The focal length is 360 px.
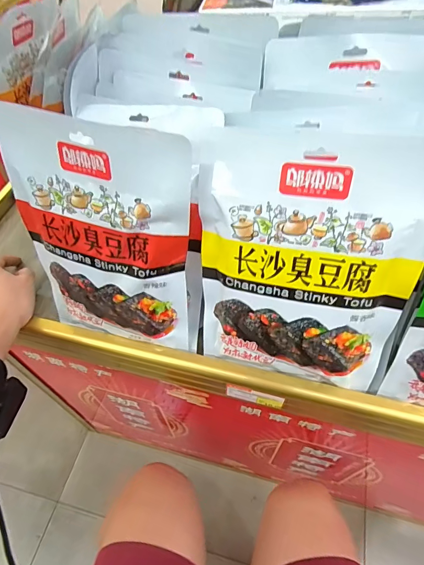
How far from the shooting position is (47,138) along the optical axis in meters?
0.30

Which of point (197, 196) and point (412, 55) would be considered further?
point (412, 55)

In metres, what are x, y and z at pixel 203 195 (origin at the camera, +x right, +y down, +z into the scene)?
(-0.007, -0.074, 0.310)

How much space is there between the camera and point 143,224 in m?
0.31

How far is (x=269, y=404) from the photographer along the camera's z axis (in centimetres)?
42.7

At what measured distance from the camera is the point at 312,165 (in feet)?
0.89

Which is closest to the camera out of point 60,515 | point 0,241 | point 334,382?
point 334,382

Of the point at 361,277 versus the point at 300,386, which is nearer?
the point at 361,277

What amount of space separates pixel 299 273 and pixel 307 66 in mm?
238

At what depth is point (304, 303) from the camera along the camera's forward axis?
12.82 inches

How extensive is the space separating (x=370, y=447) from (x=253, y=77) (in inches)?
40.44

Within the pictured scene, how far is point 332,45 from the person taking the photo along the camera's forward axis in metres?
0.39

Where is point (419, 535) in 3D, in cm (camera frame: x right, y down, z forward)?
(53.1, 65.1, 90.1)

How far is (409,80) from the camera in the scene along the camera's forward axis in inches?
14.28

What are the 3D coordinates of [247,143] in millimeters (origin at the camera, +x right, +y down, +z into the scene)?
(32, -126, 329)

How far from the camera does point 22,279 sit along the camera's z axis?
457 millimetres

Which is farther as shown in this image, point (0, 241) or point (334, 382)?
point (0, 241)

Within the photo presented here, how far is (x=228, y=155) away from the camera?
1.057ft

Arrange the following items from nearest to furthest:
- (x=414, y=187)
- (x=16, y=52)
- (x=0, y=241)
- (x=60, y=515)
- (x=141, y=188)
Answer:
(x=414, y=187) → (x=141, y=188) → (x=16, y=52) → (x=0, y=241) → (x=60, y=515)

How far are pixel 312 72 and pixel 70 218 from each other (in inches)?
11.60

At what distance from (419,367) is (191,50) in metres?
0.41

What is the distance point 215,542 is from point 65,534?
379 mm

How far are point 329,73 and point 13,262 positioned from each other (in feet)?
1.56
